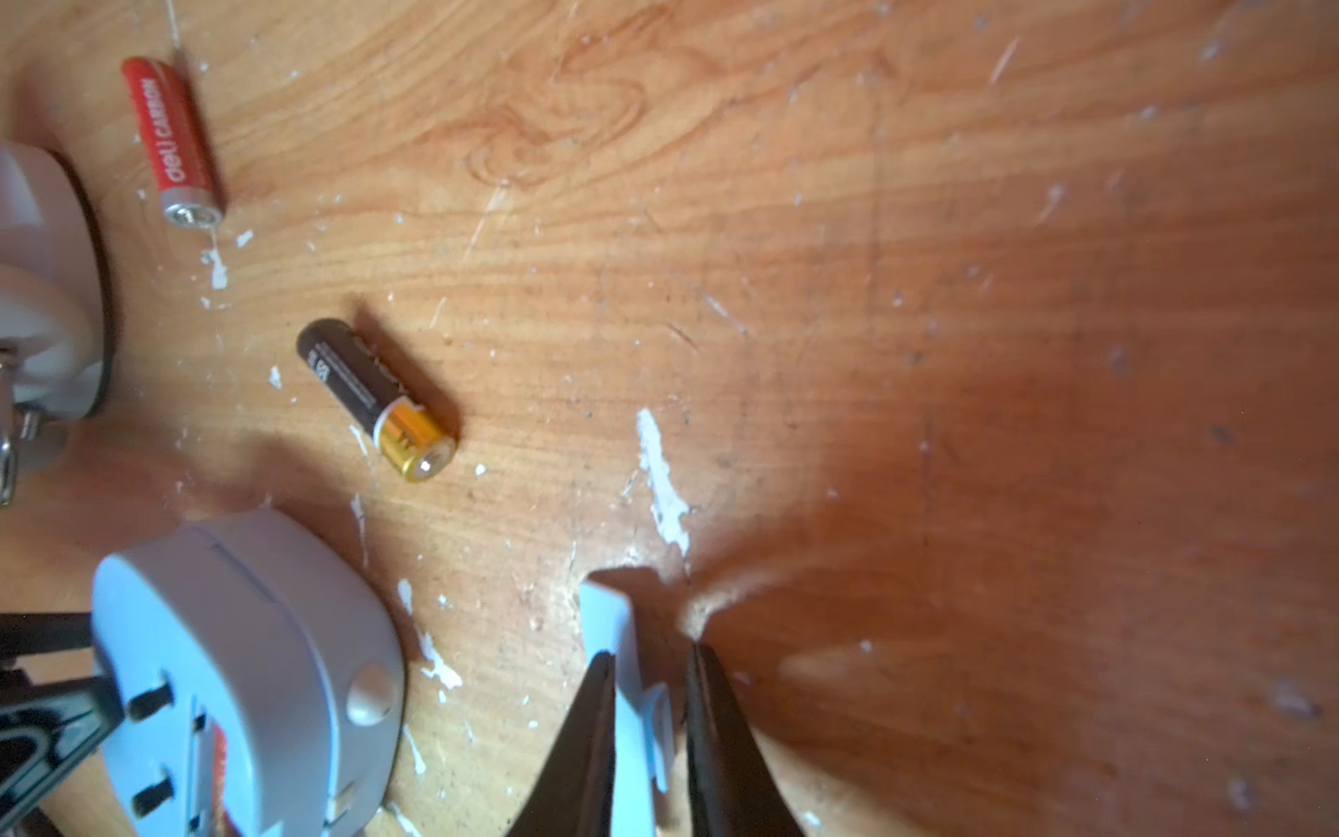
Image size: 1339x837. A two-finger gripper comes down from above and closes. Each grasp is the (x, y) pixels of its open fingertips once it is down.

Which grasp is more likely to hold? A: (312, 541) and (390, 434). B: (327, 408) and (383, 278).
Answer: B

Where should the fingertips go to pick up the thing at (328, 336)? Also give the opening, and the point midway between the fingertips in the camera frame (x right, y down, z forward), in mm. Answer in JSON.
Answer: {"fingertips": [[309, 282], [485, 526]], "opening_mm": 85, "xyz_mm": [-70, -3, 124]}

